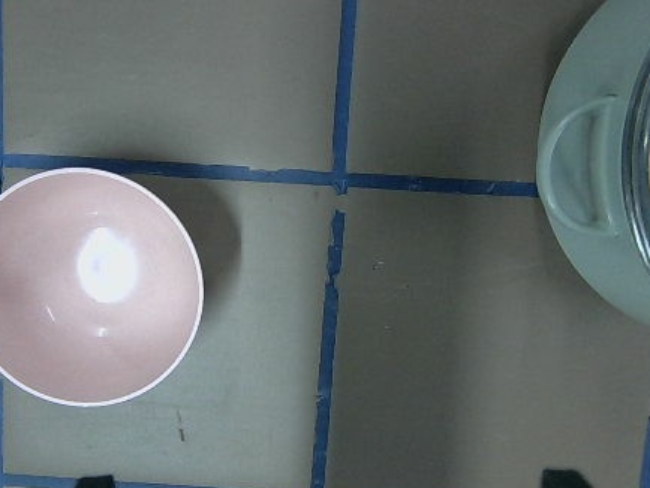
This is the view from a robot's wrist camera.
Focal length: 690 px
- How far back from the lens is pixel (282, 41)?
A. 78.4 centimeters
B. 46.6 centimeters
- B
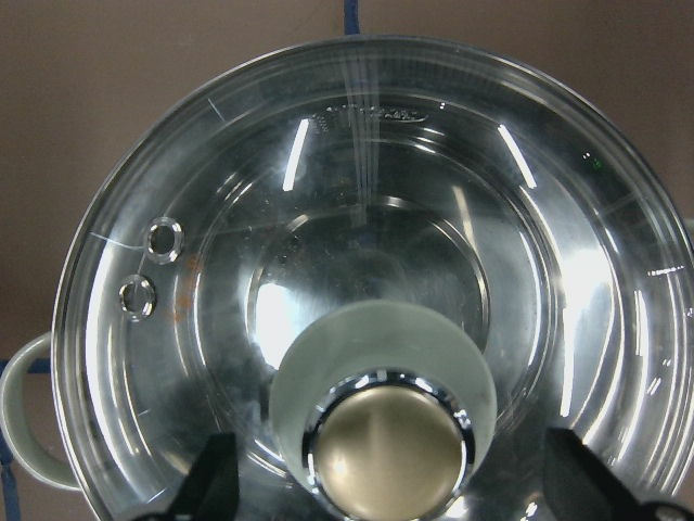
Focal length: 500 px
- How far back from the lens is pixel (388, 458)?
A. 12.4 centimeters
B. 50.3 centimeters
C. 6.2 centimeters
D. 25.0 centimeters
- A
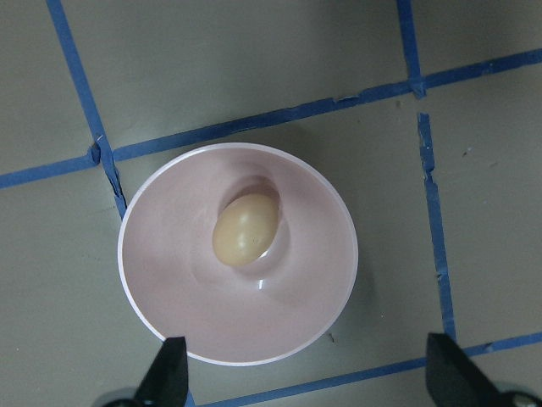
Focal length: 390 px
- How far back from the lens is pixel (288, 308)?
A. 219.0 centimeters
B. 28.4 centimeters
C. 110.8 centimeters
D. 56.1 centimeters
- B
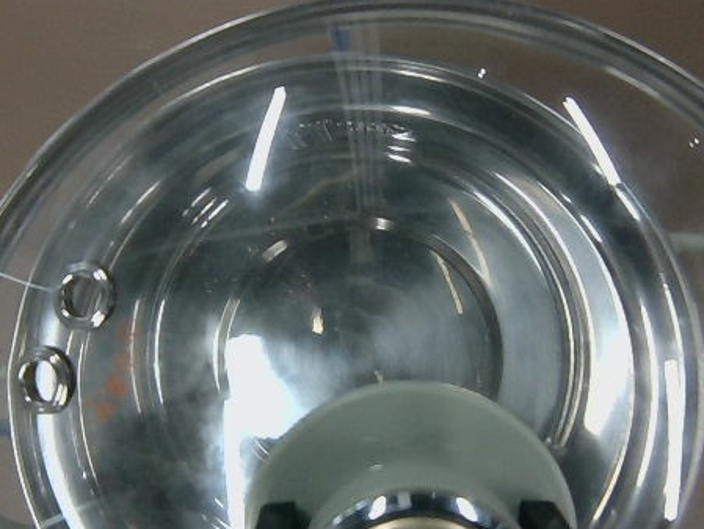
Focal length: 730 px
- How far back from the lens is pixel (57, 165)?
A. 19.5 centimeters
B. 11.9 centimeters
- A
